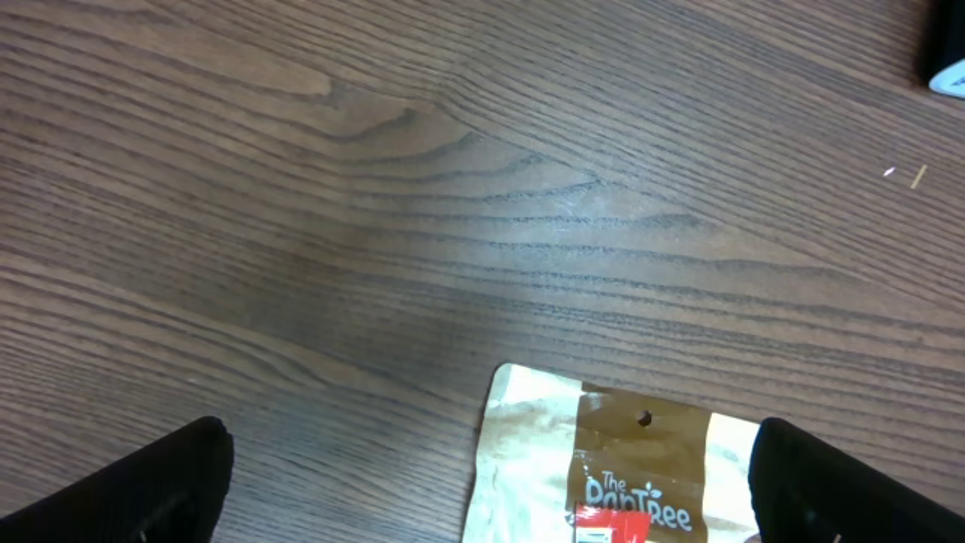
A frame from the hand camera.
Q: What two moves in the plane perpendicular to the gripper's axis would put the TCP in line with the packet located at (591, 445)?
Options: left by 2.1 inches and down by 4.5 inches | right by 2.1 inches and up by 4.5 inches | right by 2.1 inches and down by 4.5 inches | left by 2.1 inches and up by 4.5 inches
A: right by 2.1 inches and down by 4.5 inches
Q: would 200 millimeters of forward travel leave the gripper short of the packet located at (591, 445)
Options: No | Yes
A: No
